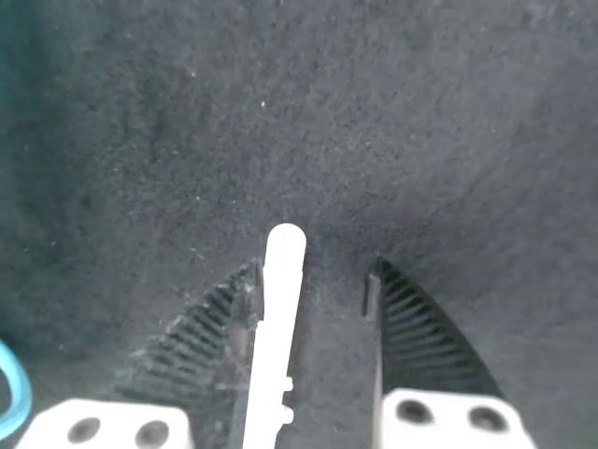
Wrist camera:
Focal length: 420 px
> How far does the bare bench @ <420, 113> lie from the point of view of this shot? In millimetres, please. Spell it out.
One hundred twenty millimetres.
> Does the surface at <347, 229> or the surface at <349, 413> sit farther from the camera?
The surface at <349, 413>.
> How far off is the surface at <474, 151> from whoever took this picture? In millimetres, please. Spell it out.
One hundred twenty-three millimetres.
